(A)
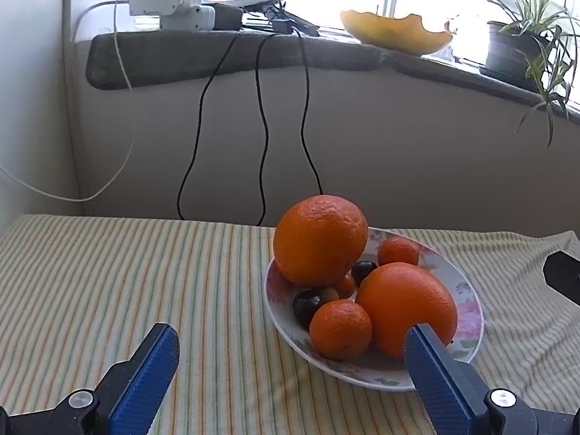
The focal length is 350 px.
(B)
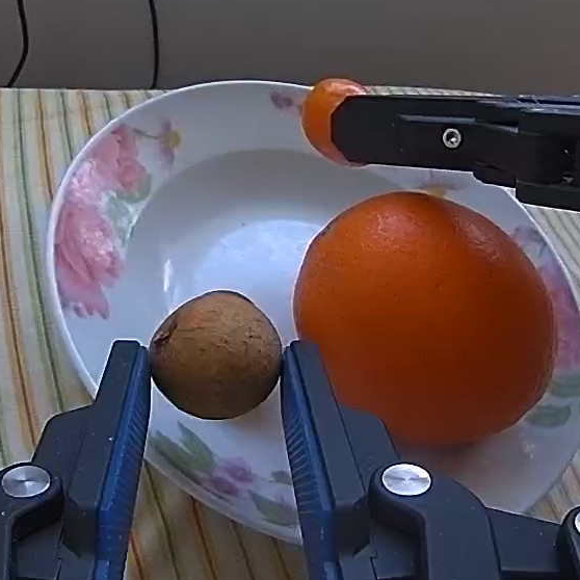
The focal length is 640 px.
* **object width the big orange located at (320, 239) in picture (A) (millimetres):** 61
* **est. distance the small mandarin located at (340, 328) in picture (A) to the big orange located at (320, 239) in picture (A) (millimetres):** 62
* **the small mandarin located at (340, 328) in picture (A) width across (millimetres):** 39
